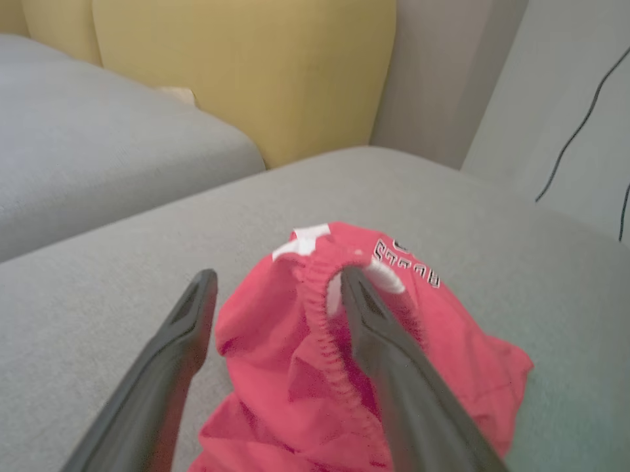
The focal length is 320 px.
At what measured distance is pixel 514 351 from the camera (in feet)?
0.815

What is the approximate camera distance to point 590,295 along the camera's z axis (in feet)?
1.179

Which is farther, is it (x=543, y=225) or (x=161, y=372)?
(x=543, y=225)

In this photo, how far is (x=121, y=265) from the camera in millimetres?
267

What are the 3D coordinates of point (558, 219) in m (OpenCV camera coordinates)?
(0.354, -0.023, 0.501)

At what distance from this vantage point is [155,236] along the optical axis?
31.2 centimetres

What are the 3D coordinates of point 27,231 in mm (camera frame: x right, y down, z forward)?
(-403, -8, 399)

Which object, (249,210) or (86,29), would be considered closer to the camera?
(249,210)

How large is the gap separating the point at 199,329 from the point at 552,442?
0.260 meters

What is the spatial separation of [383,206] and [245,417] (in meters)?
0.316

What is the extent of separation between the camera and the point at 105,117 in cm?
61.5

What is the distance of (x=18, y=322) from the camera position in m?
0.203

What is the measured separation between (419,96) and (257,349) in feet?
2.657

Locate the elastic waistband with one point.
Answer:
(315, 294)

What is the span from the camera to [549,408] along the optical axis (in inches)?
9.30

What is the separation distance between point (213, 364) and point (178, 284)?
0.278 feet

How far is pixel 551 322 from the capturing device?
1.011ft

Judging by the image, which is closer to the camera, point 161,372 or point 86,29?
point 161,372
